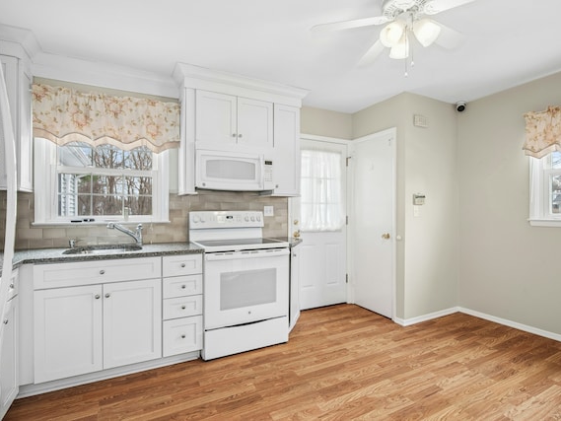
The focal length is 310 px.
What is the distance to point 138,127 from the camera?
109 inches

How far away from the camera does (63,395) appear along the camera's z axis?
80.6 inches

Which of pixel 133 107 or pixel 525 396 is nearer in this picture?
pixel 525 396

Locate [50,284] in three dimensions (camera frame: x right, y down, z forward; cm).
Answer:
(-150, 48, 205)

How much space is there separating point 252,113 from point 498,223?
2.76 metres

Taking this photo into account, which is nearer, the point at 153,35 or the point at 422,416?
the point at 422,416

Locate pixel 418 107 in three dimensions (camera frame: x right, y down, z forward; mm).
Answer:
(1477, -1097, 3362)

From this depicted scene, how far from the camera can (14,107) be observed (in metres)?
2.19

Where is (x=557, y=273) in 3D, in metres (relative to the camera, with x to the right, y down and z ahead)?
(2.49, 0.57, 2.83)

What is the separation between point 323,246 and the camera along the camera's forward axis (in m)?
3.82

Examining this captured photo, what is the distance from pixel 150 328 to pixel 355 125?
3184mm

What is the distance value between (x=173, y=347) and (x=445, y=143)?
11.3 ft

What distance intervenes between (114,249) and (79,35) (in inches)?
62.8

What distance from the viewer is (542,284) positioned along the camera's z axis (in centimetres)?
293

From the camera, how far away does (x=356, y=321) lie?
11.0 feet

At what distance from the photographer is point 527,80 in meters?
2.98

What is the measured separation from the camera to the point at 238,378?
2.25m

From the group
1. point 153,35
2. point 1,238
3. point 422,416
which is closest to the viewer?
point 1,238

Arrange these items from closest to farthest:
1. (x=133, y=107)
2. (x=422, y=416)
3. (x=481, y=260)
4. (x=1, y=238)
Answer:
1. (x=1, y=238)
2. (x=422, y=416)
3. (x=133, y=107)
4. (x=481, y=260)

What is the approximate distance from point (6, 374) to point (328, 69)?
3.12 meters

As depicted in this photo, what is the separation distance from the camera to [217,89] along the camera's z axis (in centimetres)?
282

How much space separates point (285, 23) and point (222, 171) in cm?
130
